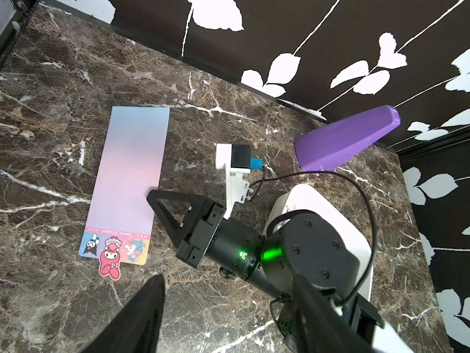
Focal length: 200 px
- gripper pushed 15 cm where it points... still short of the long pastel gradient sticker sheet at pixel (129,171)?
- yes
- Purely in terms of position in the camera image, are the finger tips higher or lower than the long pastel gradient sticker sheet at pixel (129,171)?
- In the camera image, the finger tips appear lower than the long pastel gradient sticker sheet at pixel (129,171).
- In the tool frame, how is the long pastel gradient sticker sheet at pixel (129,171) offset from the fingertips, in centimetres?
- Shift 15.7 cm to the left, 6.2 cm down and 23.5 cm forward.
